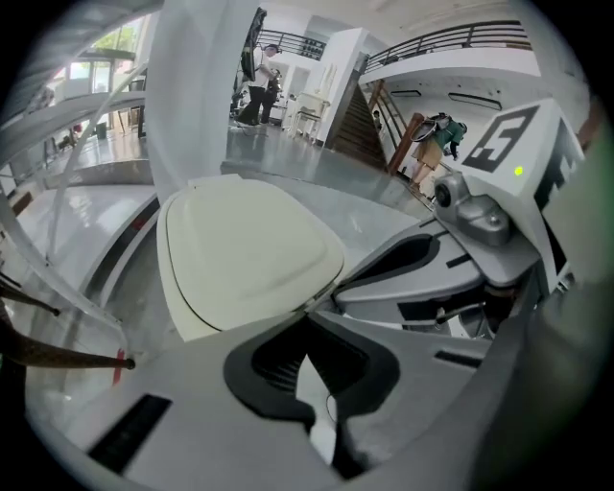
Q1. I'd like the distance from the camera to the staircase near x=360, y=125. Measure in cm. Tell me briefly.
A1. 249.8 centimetres or so.

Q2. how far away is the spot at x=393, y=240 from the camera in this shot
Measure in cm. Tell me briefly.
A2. Maybe 12.9 centimetres.

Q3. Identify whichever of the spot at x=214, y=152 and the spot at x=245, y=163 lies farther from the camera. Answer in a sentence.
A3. I'd go with the spot at x=245, y=163.

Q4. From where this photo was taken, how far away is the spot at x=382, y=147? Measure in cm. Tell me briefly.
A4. 258.9 centimetres.

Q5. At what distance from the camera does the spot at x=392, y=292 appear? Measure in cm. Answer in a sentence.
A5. The camera is 7.9 centimetres from the spot at x=392, y=292.

